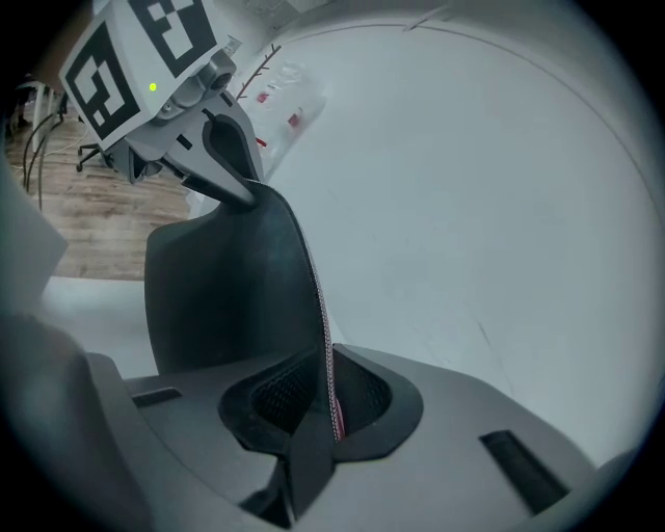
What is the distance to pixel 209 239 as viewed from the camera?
0.489 feet

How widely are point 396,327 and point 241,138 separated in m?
0.55

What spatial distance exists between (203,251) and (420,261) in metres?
0.48

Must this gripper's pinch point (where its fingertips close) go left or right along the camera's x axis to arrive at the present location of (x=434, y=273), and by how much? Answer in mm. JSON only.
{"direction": "right", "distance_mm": 301}

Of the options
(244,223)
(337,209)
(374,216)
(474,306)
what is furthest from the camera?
(337,209)

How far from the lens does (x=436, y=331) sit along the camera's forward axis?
1.262 ft

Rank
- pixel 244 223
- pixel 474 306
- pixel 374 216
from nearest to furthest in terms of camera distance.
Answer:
pixel 244 223 → pixel 474 306 → pixel 374 216

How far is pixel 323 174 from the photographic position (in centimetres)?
60.6

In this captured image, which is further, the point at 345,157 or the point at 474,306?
the point at 345,157

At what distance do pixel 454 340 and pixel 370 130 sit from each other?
2.551 feet

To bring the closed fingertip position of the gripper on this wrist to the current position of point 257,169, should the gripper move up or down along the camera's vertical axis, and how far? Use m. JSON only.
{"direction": "up", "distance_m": 0.159}

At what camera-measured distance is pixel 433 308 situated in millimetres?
394

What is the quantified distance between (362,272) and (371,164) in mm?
388

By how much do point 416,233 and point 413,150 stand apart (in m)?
0.29

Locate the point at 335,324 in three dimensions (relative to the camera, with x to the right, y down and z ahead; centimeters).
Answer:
(1.3, 15.9, 42.1)

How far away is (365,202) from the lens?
0.51 meters

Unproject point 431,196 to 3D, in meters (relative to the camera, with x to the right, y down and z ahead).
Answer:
(0.298, -0.208, 0.393)

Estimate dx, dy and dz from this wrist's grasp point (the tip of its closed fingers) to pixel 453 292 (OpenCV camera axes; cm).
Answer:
(34.6, 1.6, 25.9)

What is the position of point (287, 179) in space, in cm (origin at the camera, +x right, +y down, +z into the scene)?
(-22.2, -45.4, 73.0)

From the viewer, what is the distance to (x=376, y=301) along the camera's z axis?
489 mm

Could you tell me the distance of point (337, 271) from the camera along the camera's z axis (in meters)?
0.57

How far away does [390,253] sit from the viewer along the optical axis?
46.7cm

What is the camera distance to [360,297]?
1.707 feet

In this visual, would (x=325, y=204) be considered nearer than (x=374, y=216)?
No

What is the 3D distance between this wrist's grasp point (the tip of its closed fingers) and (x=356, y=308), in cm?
44.0

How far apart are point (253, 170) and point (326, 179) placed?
53.1 cm

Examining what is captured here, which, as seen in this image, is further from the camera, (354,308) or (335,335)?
(354,308)
